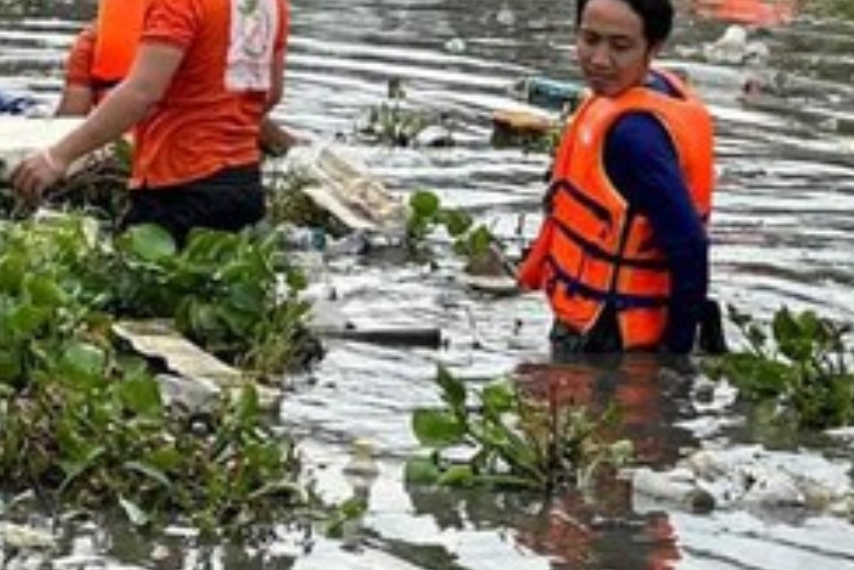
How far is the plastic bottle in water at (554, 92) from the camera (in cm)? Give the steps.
Edges: (516, 86), (582, 97)
Actual size ≈ 22.3 cm
Size in the image = √((582 − 516)² + (97 − 86)²) = 67 px
Focal length ≈ 3570 px
Distance = focal length × actual size ÷ size in the image = 3570 × 22.3 ÷ 67 = 1188.2 cm
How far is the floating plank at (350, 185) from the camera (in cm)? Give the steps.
Edges: (290, 149), (401, 236)
Actual size ≈ 38.7 cm
Size in the image = √((401 − 290)² + (236 − 149)²) = 141 px
Distance = focal length × actual size ÷ size in the image = 3570 × 38.7 ÷ 141 = 979.9 cm
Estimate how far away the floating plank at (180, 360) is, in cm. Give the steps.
Edges: (121, 322), (229, 390)
Actual size ≈ 27.7 cm
Size in the image = √((229 − 121)² + (390 − 322)²) = 128 px
Distance = focal length × actual size ÷ size in the image = 3570 × 27.7 ÷ 128 = 772.6 cm
